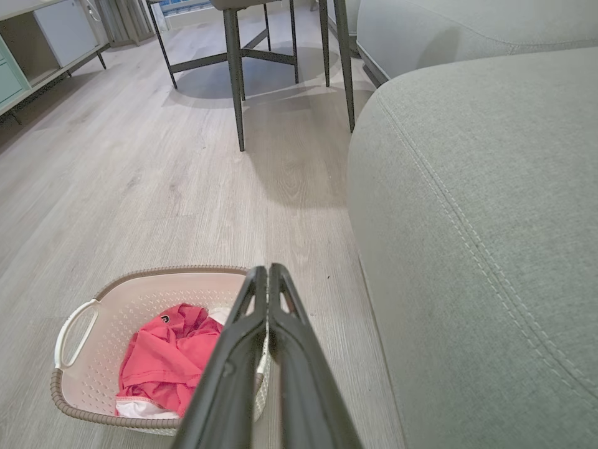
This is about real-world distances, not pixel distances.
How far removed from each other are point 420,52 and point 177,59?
6.242 ft

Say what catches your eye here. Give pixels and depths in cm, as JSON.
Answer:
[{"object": "basket", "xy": [148, 293], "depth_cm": 51.6}]

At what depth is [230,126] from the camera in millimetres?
1219

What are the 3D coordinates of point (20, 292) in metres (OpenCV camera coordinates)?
(-0.698, 0.171, 0.685)

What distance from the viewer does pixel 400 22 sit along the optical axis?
97.7 centimetres

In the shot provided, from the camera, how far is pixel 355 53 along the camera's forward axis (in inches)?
63.94

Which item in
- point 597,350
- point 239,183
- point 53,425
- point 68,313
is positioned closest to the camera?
point 597,350

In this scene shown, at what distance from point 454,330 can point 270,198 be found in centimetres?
64.2

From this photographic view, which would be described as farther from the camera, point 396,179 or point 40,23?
point 40,23

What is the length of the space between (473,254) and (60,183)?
4.326ft

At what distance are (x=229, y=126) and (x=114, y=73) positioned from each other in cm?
155.5

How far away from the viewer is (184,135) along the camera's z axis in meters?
1.211

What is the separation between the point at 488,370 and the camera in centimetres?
22.9

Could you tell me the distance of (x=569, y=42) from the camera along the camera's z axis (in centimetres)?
53.8

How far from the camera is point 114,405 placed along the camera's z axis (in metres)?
0.438

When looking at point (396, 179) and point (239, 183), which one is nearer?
point (396, 179)

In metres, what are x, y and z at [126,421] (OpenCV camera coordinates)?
(-0.206, 0.236, 0.342)

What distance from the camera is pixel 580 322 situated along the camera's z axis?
0.200 meters
